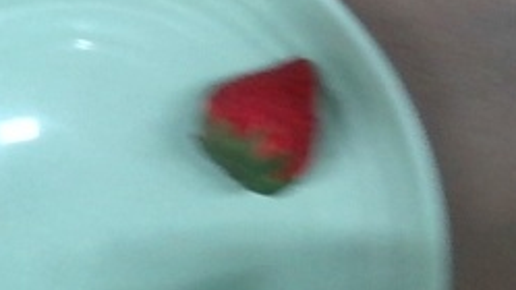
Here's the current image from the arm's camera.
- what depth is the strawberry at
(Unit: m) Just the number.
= 0.197
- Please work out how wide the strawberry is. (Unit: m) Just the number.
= 0.028
